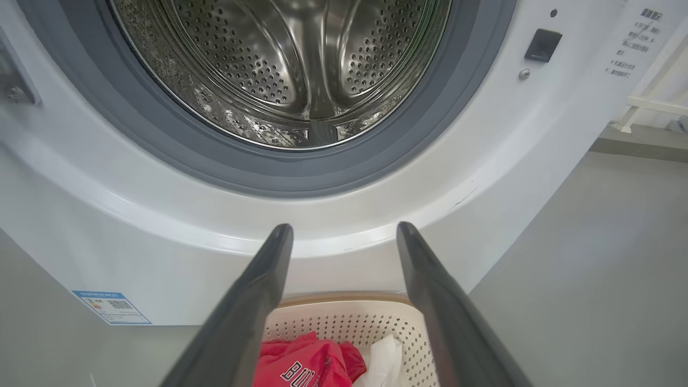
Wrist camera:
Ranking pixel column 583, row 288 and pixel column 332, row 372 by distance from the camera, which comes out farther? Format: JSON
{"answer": "pixel column 583, row 288"}

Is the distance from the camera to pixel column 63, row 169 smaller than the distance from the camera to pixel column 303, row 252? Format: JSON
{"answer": true}

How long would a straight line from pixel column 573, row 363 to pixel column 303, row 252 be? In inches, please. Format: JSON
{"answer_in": 22.0}

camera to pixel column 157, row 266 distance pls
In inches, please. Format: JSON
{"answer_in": 12.7}

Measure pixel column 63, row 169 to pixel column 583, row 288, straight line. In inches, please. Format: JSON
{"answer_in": 37.1}

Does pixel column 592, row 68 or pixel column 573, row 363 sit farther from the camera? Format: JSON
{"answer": "pixel column 573, row 363"}

